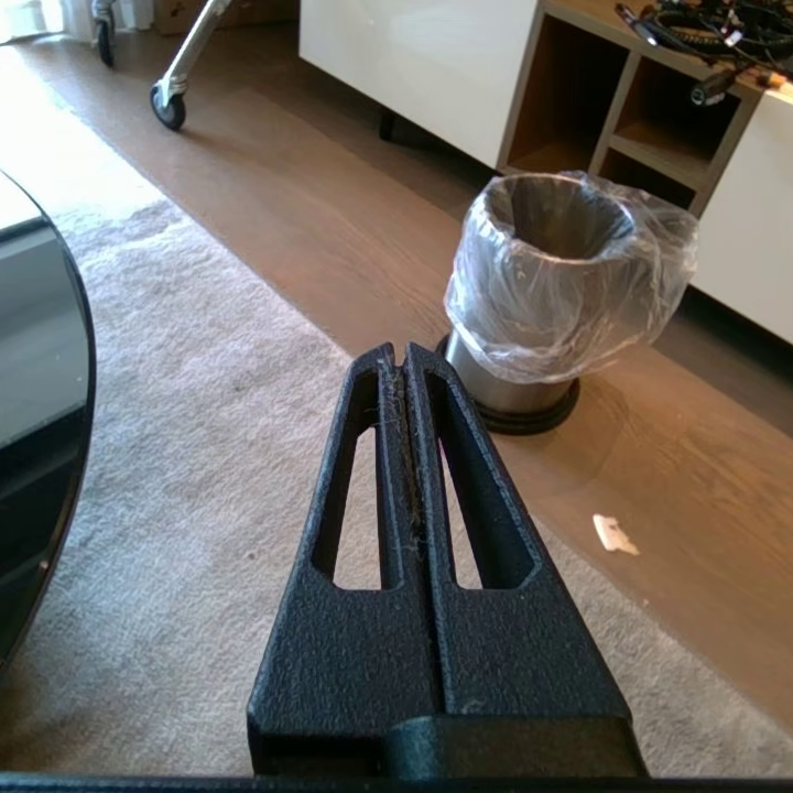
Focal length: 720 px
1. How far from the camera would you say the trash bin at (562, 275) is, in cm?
It's 84.2 cm away.
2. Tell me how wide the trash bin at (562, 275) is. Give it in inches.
Maybe 10.4 in.
